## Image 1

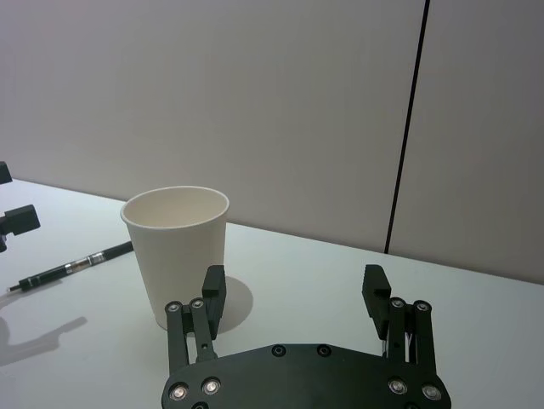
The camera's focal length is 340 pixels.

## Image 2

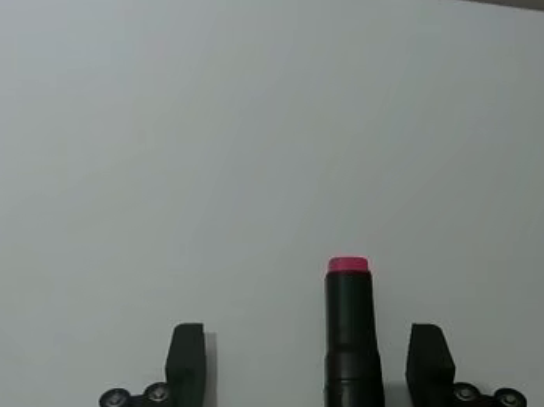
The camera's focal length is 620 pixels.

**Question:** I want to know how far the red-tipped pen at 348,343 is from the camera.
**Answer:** 15.8 cm

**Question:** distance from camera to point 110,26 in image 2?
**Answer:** 23.7 cm

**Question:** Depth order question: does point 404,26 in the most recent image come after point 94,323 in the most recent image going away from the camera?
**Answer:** yes

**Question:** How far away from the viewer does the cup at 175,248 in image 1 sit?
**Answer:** 25.3 cm

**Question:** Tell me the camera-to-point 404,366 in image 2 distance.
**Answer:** 17.6 cm

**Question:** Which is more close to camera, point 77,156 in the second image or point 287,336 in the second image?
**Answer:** point 287,336 in the second image

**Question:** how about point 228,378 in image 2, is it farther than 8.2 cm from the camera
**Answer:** yes

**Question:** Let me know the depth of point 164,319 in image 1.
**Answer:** 29.4 cm

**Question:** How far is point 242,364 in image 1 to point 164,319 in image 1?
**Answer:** 20.6 cm

